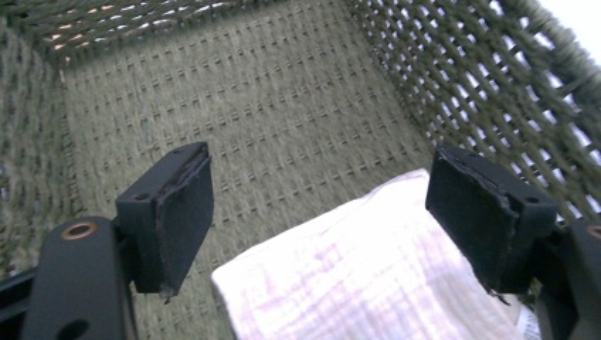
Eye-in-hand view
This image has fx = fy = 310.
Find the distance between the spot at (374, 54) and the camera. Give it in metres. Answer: Looks like 0.251 meters.
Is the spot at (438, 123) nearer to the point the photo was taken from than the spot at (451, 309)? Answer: no
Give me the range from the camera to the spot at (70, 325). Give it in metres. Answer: That's 0.049 meters.
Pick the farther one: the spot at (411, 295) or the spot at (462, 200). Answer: The spot at (411, 295), I'd say.
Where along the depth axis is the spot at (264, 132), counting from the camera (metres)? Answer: 0.233 meters, roughly.
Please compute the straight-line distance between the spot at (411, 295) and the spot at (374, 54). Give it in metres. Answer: About 0.183 meters, straight-line.
